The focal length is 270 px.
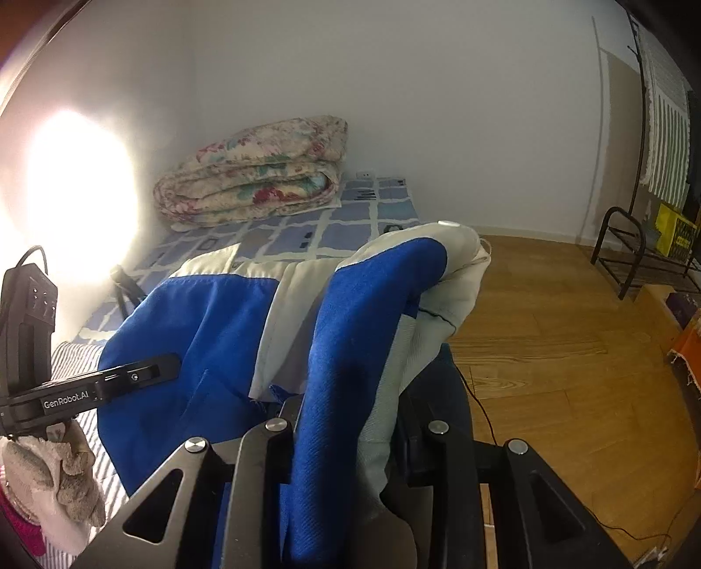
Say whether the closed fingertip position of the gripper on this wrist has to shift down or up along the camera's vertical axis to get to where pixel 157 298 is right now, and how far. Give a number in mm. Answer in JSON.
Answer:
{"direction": "up", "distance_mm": 34}

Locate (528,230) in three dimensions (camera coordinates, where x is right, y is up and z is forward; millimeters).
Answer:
(1010, 364, 1226)

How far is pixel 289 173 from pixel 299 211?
0.139 metres

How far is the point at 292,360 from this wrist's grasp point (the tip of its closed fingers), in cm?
4.9

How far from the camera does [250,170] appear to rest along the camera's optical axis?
29.94 inches

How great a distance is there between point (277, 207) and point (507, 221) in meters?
1.171

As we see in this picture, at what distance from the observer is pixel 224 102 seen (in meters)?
0.943

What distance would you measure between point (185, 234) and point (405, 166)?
0.993 metres

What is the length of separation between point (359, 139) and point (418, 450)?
124.8cm

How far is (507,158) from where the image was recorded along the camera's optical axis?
1027mm

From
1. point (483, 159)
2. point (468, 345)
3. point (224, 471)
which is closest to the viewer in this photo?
point (224, 471)

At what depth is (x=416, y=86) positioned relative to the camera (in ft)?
2.899

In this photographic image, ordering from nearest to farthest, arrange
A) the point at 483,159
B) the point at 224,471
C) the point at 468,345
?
the point at 224,471 < the point at 468,345 < the point at 483,159

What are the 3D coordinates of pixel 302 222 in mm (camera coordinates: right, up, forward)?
(-133, 220, 779)

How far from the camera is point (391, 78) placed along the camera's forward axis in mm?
871

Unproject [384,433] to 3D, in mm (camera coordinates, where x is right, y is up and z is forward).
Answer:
(13, -46, 82)

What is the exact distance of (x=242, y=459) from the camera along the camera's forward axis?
0.060 metres

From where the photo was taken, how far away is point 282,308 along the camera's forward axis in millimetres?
178

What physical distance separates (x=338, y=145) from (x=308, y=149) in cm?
11.7

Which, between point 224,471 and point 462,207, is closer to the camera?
point 224,471

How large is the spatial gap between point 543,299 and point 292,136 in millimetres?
1056

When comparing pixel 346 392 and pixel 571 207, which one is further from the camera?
pixel 571 207

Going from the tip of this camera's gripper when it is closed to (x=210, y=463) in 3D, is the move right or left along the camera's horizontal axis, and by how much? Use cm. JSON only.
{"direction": "left", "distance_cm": 4.1}

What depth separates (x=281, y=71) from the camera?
866 mm

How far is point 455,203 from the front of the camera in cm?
121.9

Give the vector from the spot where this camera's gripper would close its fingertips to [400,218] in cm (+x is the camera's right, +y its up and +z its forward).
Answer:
(15.1, 26.0, 61.0)
